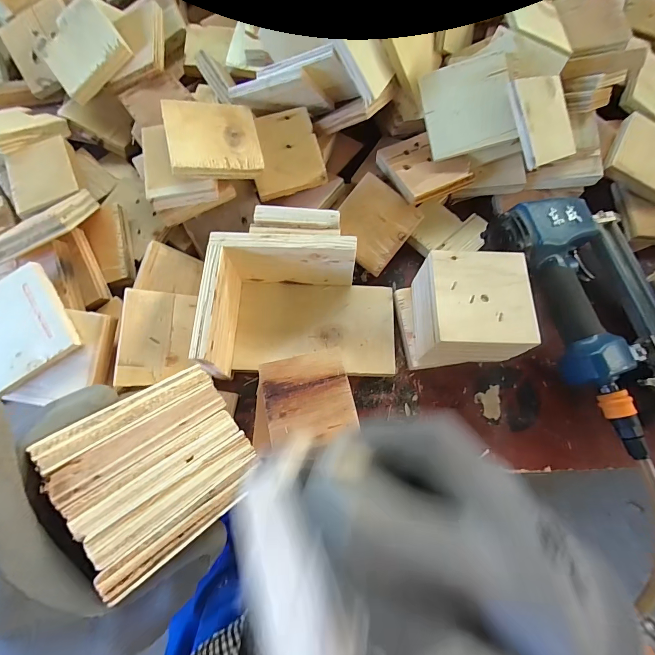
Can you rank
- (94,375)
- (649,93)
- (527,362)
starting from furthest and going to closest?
(649,93) > (527,362) > (94,375)

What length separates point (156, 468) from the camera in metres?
0.17

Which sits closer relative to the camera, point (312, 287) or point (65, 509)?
point (65, 509)

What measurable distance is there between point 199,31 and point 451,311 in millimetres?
515

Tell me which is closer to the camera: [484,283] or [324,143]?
[484,283]

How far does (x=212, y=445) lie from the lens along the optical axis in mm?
190

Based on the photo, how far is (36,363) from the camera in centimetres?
30.7

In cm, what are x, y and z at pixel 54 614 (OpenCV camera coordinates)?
(-12.3, 13.0, 15.7)

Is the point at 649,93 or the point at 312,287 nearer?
the point at 312,287

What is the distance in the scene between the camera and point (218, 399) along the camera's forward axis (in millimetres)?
203

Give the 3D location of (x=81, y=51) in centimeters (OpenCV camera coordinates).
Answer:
(-29.0, -32.5, 40.8)

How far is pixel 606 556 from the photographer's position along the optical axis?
0.35m

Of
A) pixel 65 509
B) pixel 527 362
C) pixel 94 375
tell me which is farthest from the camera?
pixel 527 362

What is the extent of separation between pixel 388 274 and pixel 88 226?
345 millimetres

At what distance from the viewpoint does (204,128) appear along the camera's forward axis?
1.146 feet

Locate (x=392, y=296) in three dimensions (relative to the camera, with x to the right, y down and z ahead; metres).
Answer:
(0.075, -0.036, 0.399)

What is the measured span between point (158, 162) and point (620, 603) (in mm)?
631

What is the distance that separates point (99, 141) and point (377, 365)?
1.502ft

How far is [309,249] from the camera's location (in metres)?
0.34

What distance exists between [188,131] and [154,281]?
0.15 meters

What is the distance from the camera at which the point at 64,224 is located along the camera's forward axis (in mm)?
323

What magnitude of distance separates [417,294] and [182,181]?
10.59 inches

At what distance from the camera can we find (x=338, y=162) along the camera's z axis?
18.35 inches
